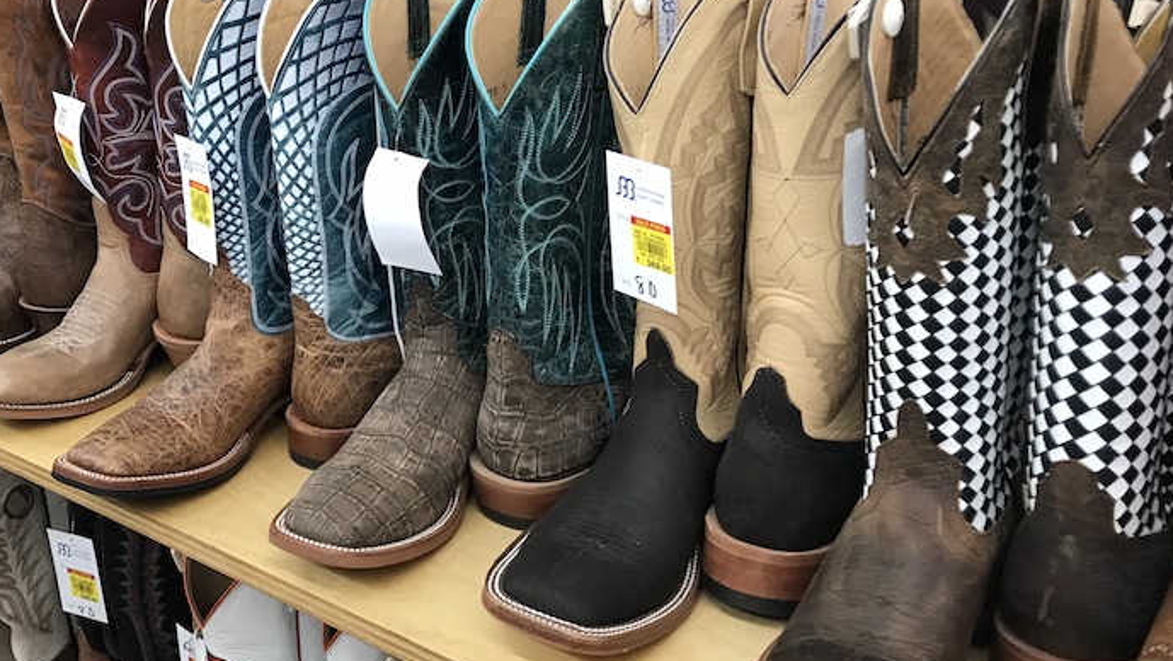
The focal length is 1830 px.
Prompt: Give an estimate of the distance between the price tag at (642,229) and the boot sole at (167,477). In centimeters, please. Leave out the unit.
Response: 36.4

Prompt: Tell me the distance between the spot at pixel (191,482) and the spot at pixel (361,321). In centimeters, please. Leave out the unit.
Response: 15.5

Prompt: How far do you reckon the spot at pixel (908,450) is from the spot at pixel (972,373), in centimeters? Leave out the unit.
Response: 5.6

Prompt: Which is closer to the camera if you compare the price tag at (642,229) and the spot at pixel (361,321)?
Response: price tag at (642,229)

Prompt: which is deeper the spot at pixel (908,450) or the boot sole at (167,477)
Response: boot sole at (167,477)

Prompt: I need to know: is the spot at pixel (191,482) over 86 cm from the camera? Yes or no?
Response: Yes.

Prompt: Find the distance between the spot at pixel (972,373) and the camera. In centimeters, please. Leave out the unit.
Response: 92.9

